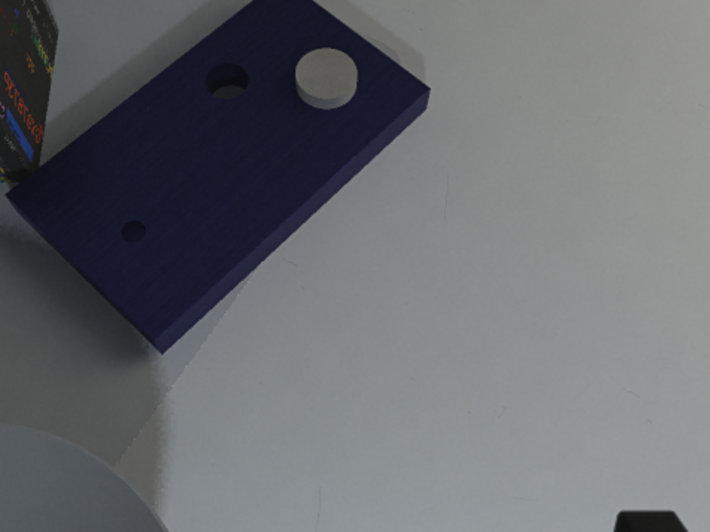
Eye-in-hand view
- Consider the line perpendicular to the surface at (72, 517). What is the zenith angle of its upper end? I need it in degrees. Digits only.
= 61
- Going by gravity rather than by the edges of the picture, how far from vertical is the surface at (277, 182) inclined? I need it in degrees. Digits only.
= 90
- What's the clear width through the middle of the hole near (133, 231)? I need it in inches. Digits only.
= 0.4
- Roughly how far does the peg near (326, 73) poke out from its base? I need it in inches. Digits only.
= 0.3
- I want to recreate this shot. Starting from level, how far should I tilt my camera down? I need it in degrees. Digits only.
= 66
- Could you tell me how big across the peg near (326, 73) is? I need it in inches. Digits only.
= 1.2
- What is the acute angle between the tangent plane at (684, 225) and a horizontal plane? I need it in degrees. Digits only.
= 0
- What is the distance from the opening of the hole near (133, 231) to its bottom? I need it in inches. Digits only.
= 0.2
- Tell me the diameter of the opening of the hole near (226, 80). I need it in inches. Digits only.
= 0.8
